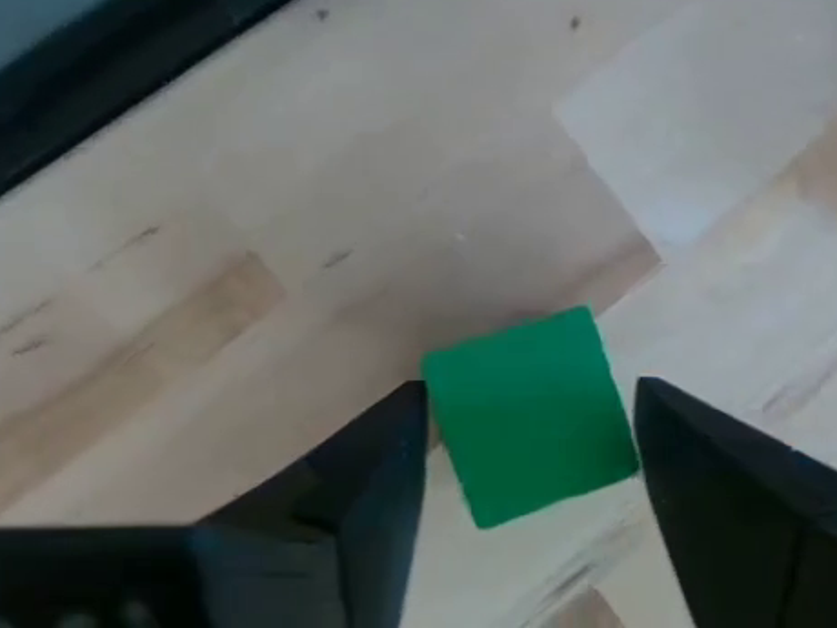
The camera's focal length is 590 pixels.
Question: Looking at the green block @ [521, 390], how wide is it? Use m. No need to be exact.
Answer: Best guess: 0.03 meters.

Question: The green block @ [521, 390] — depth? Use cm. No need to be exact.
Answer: Around 10 centimeters.

